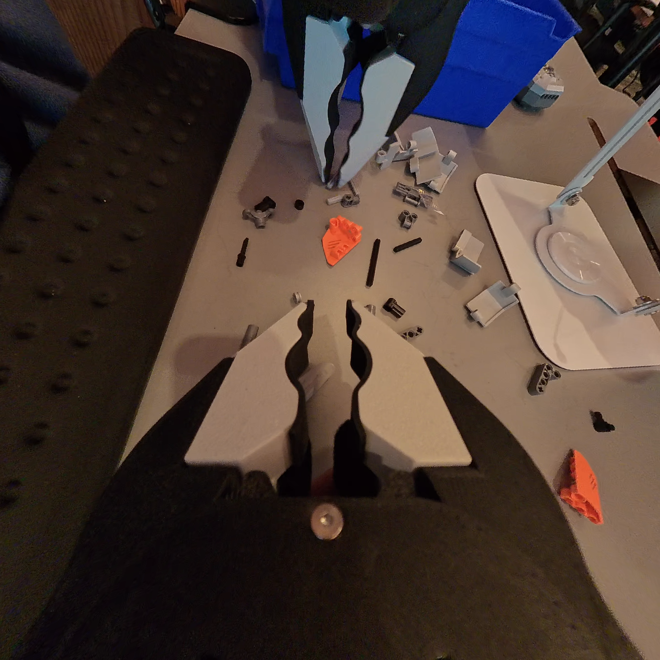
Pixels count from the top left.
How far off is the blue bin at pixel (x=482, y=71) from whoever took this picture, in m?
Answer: 0.289 meters
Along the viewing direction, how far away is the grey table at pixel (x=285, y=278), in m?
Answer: 0.201 meters
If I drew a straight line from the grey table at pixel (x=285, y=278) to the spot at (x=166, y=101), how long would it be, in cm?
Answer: 16.0 centimeters
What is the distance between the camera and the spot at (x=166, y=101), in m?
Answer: 0.206 meters
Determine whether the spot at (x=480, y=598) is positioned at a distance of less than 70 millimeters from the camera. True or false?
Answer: true
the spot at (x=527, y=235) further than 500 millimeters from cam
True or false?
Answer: false
